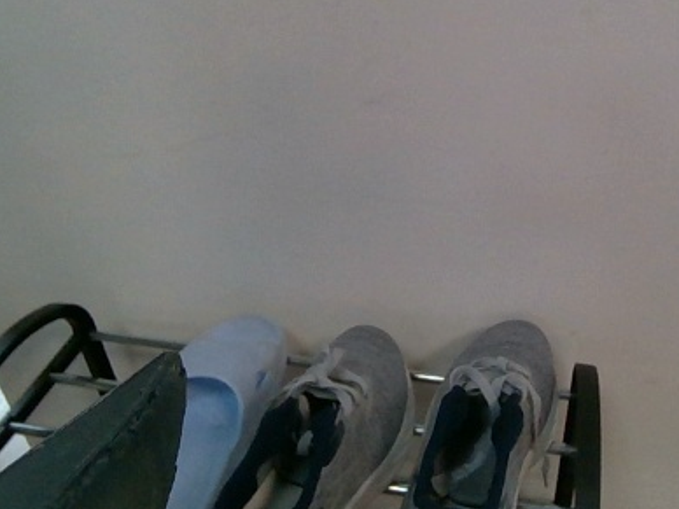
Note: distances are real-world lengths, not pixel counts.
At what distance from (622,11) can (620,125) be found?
8.2cm

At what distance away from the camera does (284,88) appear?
541 millimetres

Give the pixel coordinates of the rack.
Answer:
(580, 459)

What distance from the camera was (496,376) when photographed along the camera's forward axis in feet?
1.637

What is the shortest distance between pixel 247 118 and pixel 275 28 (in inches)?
3.06

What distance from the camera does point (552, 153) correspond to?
50.7 cm

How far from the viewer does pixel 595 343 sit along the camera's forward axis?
57.9cm

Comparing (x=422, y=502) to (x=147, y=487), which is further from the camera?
(x=422, y=502)

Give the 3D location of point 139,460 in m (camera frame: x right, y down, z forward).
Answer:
(-0.024, 0.025, 0.088)

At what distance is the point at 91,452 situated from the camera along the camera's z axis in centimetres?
8.0

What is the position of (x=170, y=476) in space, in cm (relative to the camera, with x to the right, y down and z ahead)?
(-2.2, 3.0, 9.8)

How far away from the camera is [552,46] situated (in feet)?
1.523

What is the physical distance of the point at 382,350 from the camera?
0.577 meters

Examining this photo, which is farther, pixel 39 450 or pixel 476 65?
pixel 476 65

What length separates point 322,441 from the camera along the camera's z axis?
46.4cm

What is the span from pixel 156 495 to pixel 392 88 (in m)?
0.453

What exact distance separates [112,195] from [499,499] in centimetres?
42.8
